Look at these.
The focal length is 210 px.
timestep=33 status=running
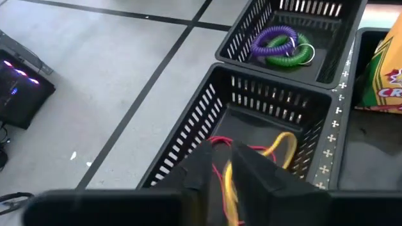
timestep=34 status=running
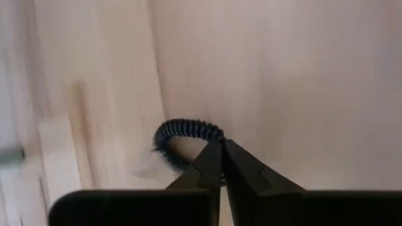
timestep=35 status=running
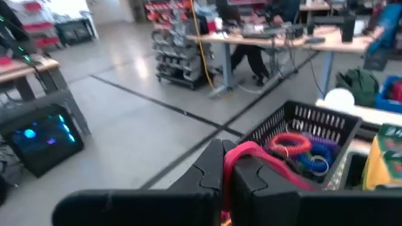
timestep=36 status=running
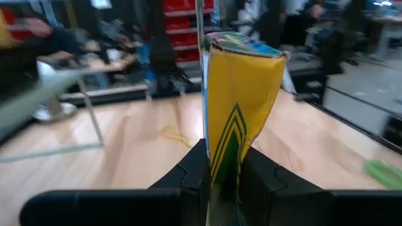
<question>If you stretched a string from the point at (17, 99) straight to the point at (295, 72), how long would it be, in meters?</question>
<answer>The distance is about 0.76 meters.</answer>
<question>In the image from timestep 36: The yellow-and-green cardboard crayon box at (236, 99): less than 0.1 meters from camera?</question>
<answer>Yes.</answer>
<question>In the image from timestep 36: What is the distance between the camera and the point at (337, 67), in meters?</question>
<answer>I'd estimate 0.73 meters.</answer>
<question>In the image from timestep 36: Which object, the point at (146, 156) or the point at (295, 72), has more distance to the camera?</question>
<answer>My answer is the point at (295, 72).</answer>
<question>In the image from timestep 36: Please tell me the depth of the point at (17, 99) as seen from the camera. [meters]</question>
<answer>Estimated at 0.23 meters.</answer>
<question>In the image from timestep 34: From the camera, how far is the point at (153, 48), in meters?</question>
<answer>The depth is 0.14 meters.</answer>
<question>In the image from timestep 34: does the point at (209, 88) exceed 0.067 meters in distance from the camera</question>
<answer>Yes.</answer>
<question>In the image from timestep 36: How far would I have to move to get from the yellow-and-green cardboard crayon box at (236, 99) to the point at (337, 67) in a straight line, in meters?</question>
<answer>0.83 meters</answer>
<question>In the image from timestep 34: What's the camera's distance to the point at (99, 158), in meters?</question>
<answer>It's 0.17 meters away.</answer>
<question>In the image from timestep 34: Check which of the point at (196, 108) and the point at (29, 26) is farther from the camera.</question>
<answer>The point at (29, 26) is further away.</answer>
